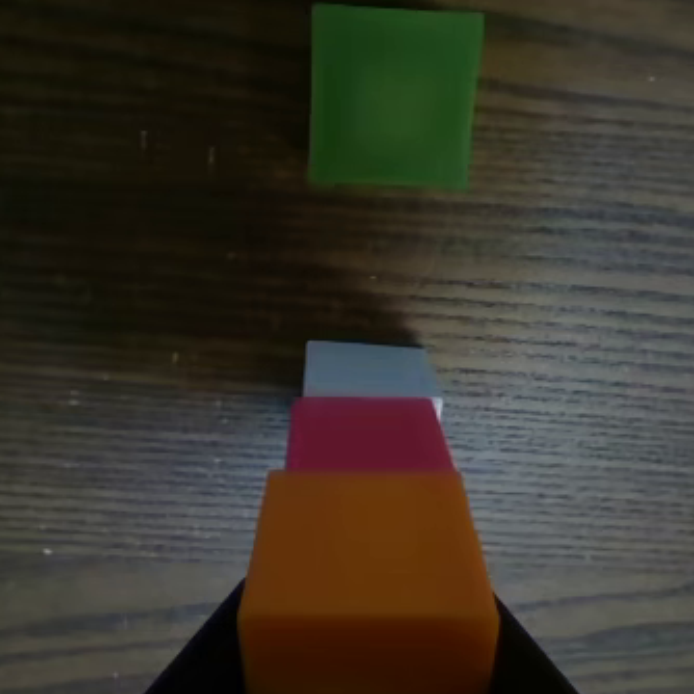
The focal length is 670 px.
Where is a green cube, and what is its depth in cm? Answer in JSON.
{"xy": [393, 92], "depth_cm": 10.2}
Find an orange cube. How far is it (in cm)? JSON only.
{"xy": [366, 599], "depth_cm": 7.4}
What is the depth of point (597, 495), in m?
0.163
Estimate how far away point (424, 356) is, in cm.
14.4
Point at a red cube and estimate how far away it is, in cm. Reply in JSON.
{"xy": [366, 437], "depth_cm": 10.4}
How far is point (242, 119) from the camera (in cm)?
12.8
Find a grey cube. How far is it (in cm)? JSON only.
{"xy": [372, 368], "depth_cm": 13.4}
